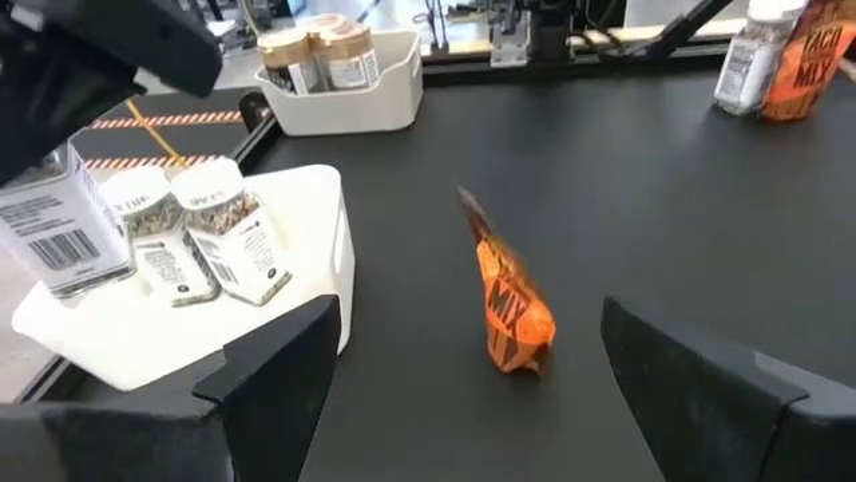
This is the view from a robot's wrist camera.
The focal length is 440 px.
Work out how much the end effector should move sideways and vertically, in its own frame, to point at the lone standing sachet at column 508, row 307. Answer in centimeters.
It's 3.5 centimeters to the right and 6.7 centimeters down.
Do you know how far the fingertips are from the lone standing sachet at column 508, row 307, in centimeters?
Looks like 15.2 centimeters.
